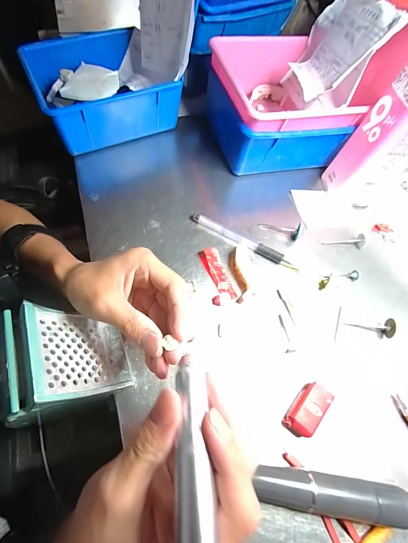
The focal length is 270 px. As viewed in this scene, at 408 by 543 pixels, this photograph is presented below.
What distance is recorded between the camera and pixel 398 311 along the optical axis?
31.2 cm

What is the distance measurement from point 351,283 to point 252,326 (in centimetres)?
13.0

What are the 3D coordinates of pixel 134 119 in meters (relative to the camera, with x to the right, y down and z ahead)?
(-0.095, -0.192, 0.360)

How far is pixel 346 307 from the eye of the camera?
29.9cm

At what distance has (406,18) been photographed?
0.287m

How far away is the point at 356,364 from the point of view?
0.889 ft

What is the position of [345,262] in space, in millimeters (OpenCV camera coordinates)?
(160, -5, 335)

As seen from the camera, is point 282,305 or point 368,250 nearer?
point 282,305

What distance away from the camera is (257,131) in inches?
12.50

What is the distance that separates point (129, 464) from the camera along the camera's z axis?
0.380ft

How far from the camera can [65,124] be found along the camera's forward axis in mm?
311

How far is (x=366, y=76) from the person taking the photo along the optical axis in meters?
0.365

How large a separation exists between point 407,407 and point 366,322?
0.271 feet

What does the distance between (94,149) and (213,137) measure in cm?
16.6

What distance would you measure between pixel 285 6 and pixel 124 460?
0.590 m

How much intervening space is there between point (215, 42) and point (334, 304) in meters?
0.342

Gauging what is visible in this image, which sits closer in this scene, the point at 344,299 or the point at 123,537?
the point at 123,537

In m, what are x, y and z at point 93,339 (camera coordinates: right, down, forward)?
(-0.101, 0.063, 0.223)

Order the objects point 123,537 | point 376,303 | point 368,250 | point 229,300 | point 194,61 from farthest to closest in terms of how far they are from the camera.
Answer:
1. point 194,61
2. point 368,250
3. point 376,303
4. point 229,300
5. point 123,537

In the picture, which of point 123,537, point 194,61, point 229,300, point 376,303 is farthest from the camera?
point 194,61

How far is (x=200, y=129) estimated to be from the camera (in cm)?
41.9

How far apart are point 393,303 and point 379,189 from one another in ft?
0.467
